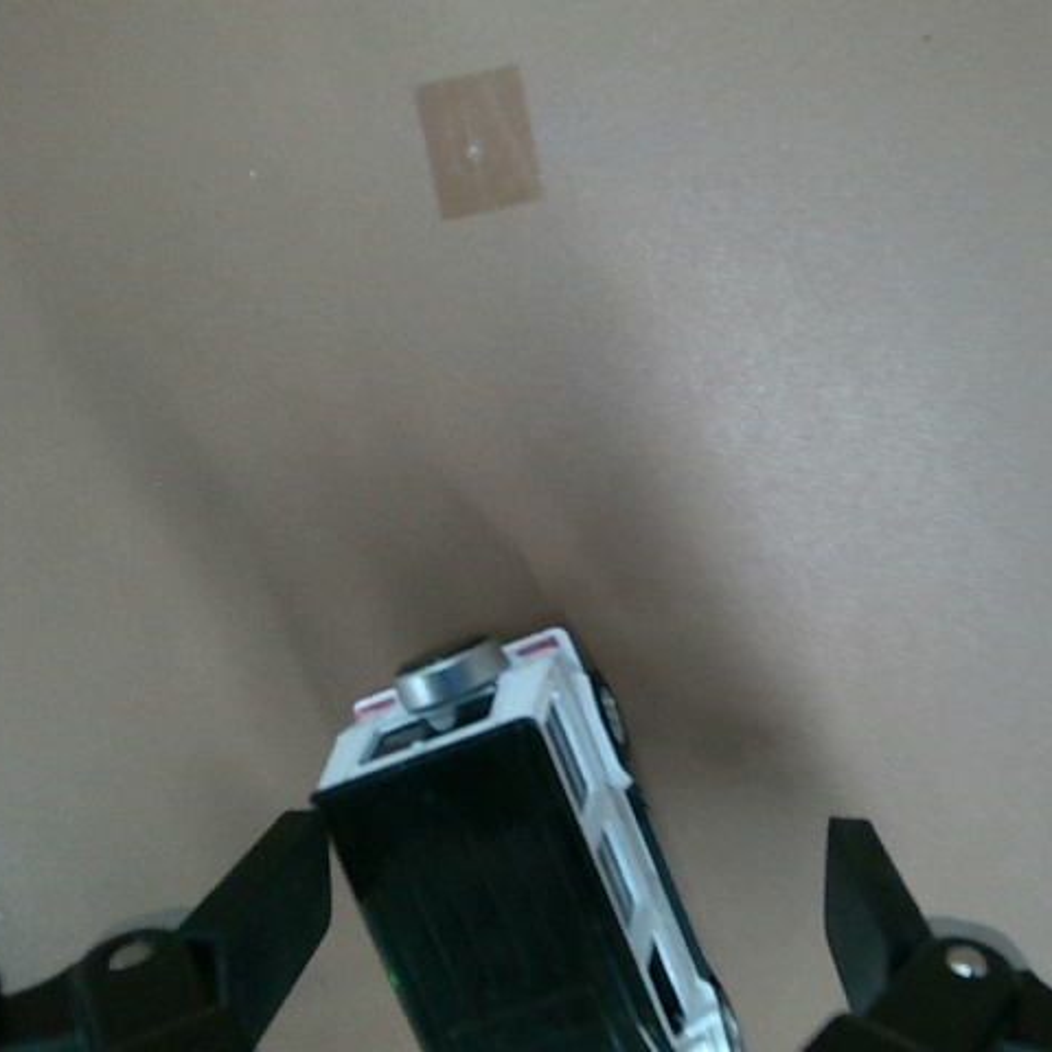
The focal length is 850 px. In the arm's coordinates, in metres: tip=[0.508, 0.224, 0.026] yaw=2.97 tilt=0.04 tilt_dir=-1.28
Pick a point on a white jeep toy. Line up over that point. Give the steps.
White jeep toy: pixel (509, 877)
Where the gripper would land: (585, 838)
Offset right in the image ≈ -0.011 m
Offset up in the image ≈ 0.005 m, ignoring height (the point only appears below the landing spot because of the viewpoint)
Image right, in the arm's axes = (cos(yaw), sin(yaw)) = (cos(2.97), sin(2.97)) = (-0.985, 0.171)
Image up, in the arm's axes = (-sin(yaw), cos(yaw)) = (-0.171, -0.985)
Move = offset right × image right + offset up × image up = -0.011 × (-0.985, 0.171) + 0.005 × (-0.171, -0.985) = (0.010, -0.007) m
Goal = tip + move = (0.508, 0.224) + (0.010, -0.007) = (0.518, 0.217) m
Distance to move = √(0.010² + (-0.007)²) = 0.012 m
Lined up to begin with (within 0.02 m)? 0.012 < 0.02, so yes
